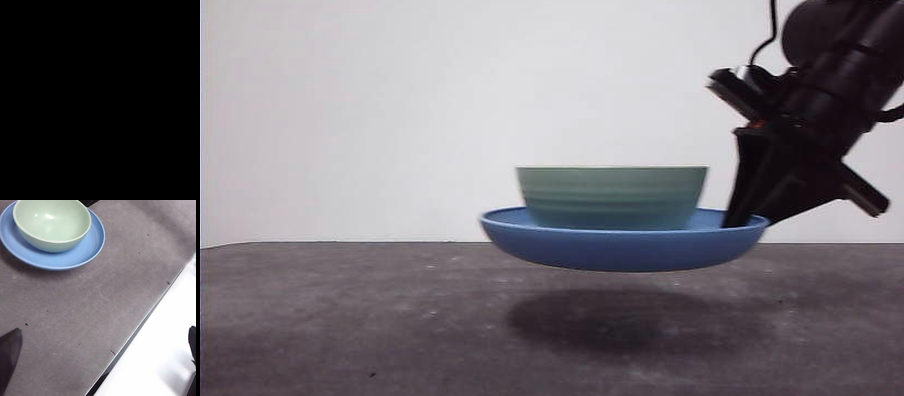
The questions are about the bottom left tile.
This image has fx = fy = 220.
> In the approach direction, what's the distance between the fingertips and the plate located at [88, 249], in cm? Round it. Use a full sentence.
The gripper's remaining advance to be level with the plate located at [88, 249] is 37cm.
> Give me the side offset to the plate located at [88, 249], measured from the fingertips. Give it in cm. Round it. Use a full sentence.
Relative to the jaws, the side-to-side position of the plate located at [88, 249] is 4cm to the left.
